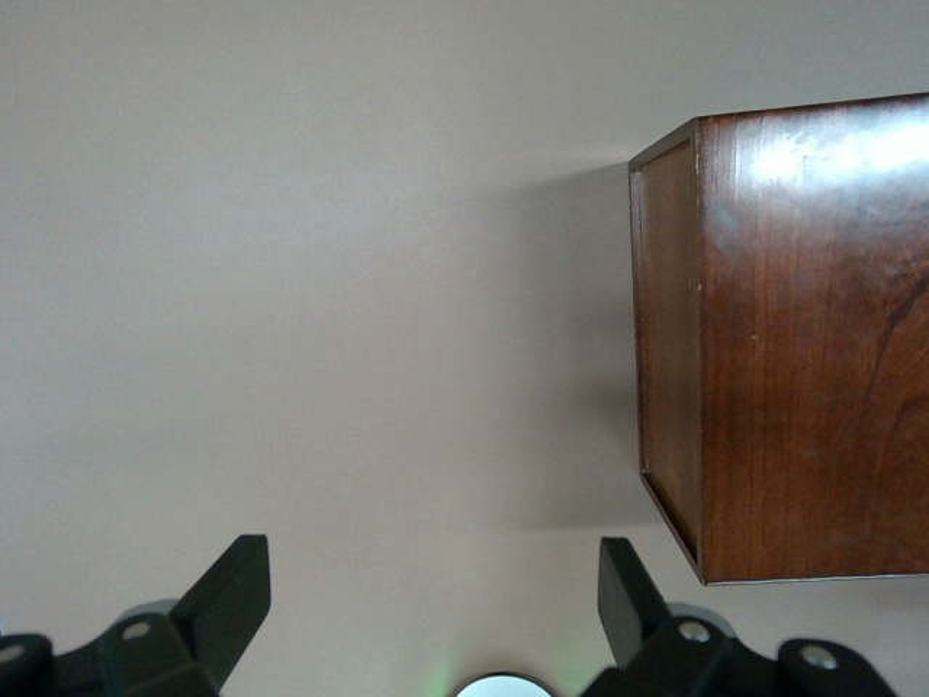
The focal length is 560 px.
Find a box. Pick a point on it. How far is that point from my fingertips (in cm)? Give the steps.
Where the fingertips would meet: pixel (433, 567), depth ≈ 16.4 cm
Box: pixel (815, 336), depth ≈ 38.9 cm
Forward = object depth - fingertip depth = 38.9 - 16.4 = 22.5 cm
Right of the fingertips ≈ 25.2 cm
Down from the fingertips ≈ -7.5 cm
Straight-line distance = sqrt(forward^2 + right^2 + down^2) = sqrt(22.5^2 + 25.2^2 + (-7.5)^2) = 34.6 cm
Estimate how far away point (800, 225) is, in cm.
37.6
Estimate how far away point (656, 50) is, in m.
0.552
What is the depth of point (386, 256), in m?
0.608
